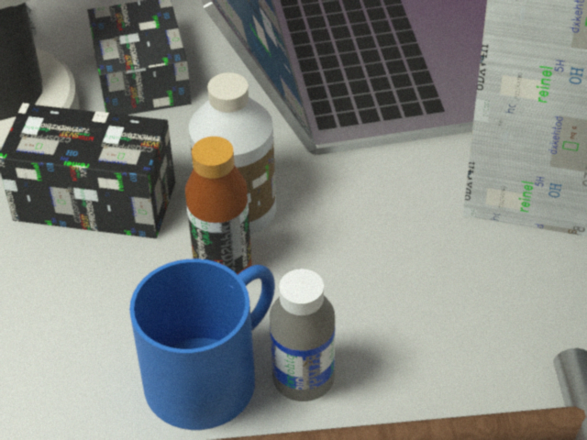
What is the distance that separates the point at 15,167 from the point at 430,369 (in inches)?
14.03

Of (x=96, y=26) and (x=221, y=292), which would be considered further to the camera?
(x=96, y=26)

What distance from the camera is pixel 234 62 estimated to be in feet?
3.947

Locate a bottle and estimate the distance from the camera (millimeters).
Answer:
(218, 206), 956 millimeters

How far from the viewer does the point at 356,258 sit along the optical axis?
104.2cm

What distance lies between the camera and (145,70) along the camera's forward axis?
112.5 centimetres

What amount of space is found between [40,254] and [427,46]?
1.310 ft

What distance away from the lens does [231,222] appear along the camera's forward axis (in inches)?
38.24

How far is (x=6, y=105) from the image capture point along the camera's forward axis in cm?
109.7

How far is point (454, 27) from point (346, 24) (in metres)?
0.100

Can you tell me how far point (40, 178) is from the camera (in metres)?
1.030

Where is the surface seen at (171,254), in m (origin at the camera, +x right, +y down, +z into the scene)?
(-0.097, 0.027, 1.049)

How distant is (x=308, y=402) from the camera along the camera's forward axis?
95.1 centimetres

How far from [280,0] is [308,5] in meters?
0.028

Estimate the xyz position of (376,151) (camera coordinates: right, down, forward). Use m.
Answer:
(0.071, -0.058, 1.122)

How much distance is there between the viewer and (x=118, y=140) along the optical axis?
1032 millimetres

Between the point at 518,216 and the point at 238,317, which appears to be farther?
the point at 518,216

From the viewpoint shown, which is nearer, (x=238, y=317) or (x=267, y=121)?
(x=238, y=317)
